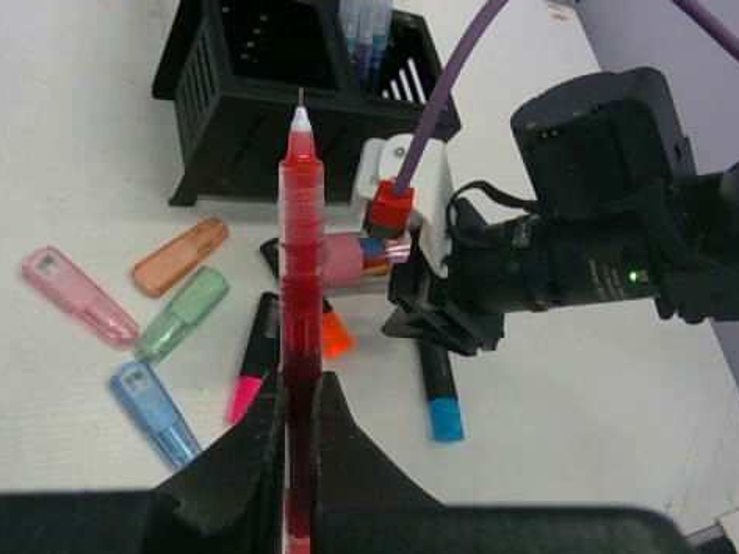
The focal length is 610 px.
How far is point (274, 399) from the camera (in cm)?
13.3
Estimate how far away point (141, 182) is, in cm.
46.0
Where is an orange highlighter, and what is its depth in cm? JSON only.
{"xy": [160, 269], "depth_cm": 42.7}
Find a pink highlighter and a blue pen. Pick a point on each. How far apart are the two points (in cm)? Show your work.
Pink highlighter: pixel (49, 269), depth ~ 39.1 cm
Blue pen: pixel (136, 384), depth ~ 39.0 cm
Difference in the image plane ~ 9.3 cm
Depth difference = 39.1 - 39.0 = 0.1 cm
Distance = sqrt(difference in the image plane**2 + depth difference**2) = sqrt(9.3**2 + 0.1**2) = 9.3 cm
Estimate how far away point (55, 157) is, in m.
0.436
